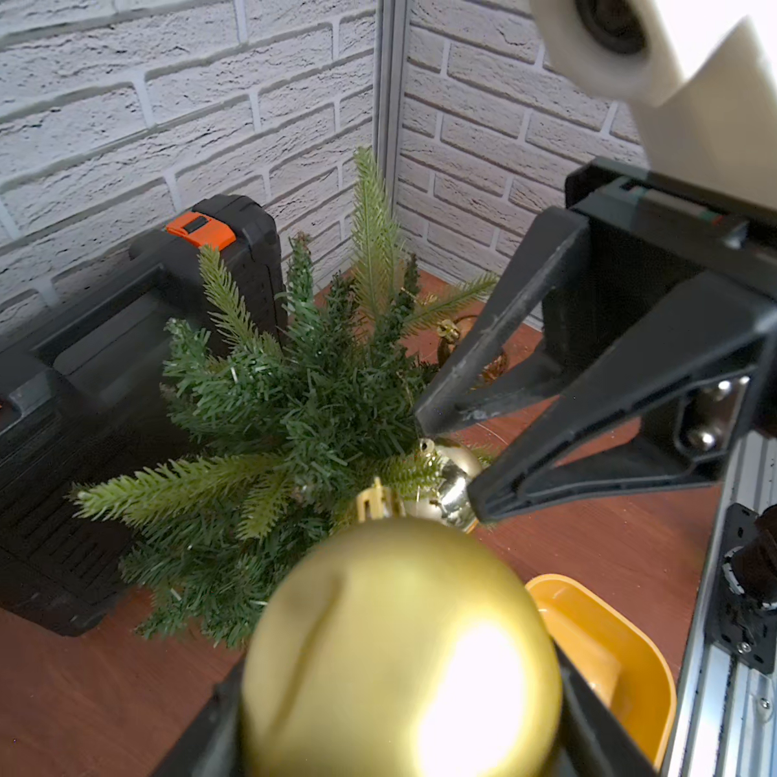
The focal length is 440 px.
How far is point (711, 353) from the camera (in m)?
0.104
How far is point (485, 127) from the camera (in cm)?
70.9
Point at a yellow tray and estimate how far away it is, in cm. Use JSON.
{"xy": [615, 656], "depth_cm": 47.9}
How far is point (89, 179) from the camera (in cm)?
45.6
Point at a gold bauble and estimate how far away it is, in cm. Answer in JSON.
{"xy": [403, 678], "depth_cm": 6.4}
